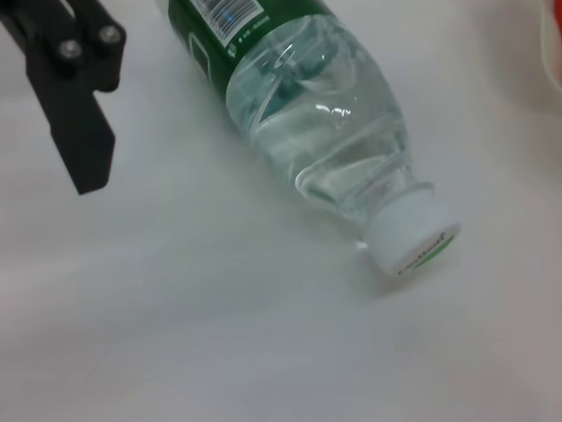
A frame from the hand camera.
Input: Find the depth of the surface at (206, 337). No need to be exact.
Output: About 23 cm.
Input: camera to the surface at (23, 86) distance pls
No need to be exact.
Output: About 29 cm.
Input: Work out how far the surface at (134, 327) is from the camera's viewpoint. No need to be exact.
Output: About 23 cm.
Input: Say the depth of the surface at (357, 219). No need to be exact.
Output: About 22 cm.
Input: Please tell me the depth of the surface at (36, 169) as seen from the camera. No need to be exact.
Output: About 27 cm.
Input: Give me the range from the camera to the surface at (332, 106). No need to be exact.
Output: About 23 cm.
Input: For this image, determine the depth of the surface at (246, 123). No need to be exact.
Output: About 24 cm.
